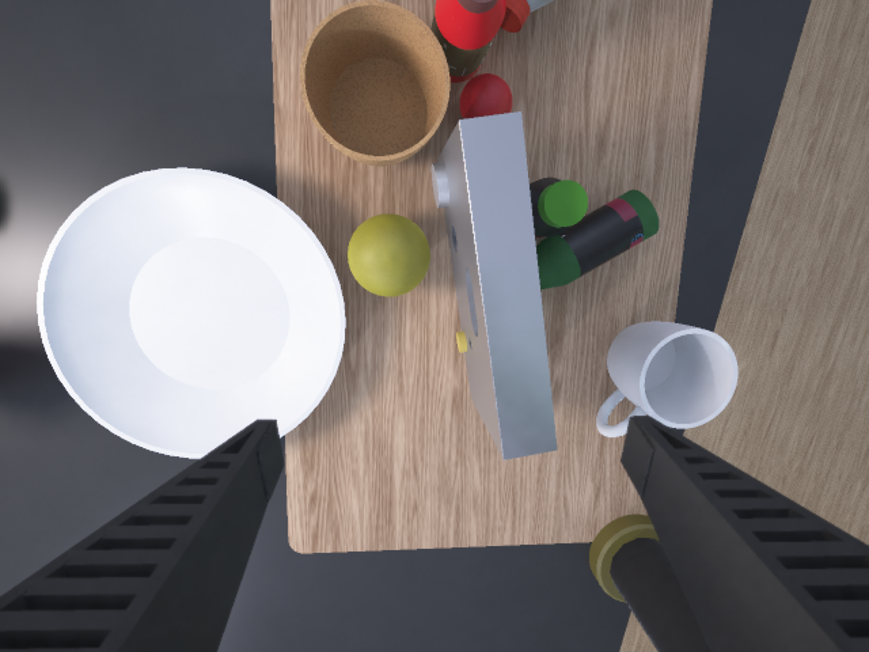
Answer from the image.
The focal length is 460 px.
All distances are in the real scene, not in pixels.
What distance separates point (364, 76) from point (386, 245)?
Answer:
0.150m.
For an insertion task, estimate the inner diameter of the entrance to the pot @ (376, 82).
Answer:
0.096m.
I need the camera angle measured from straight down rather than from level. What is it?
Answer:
11 degrees.
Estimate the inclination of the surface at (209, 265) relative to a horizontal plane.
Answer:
0 degrees.
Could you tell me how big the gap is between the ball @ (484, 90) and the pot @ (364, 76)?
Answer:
0.019m.
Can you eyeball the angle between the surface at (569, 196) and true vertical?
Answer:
90 degrees.
